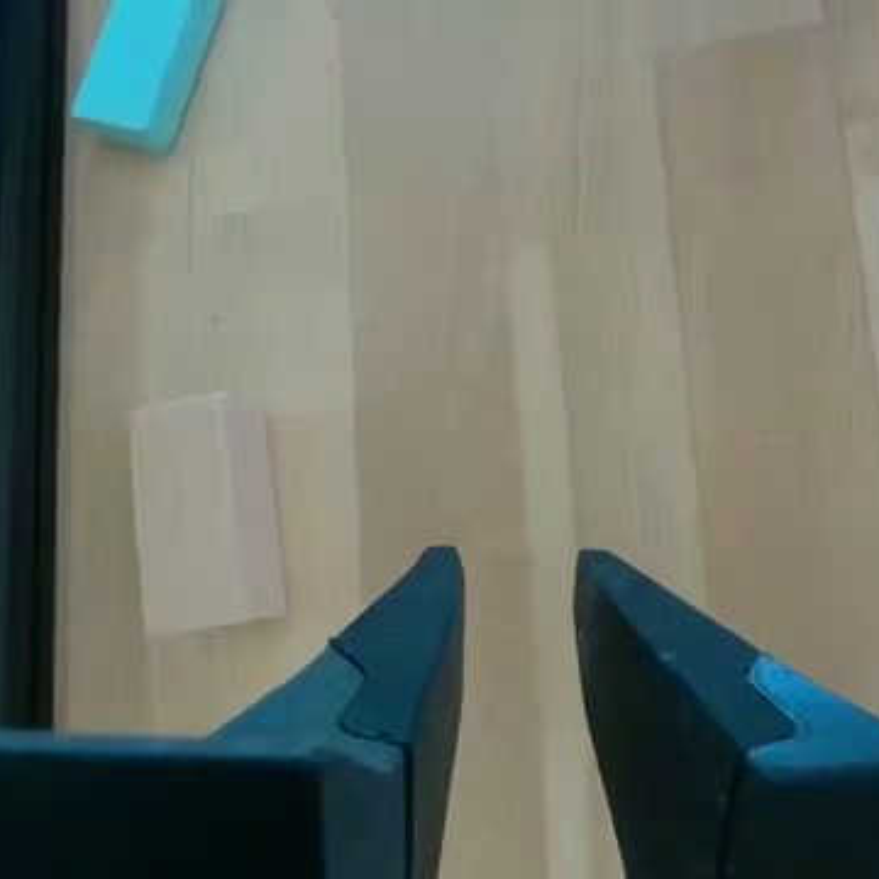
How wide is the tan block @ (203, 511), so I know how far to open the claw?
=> Just about 1.5 inches.
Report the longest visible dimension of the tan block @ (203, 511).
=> Probably 2.3 inches.
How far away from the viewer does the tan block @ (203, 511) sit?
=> That's 7.8 inches.
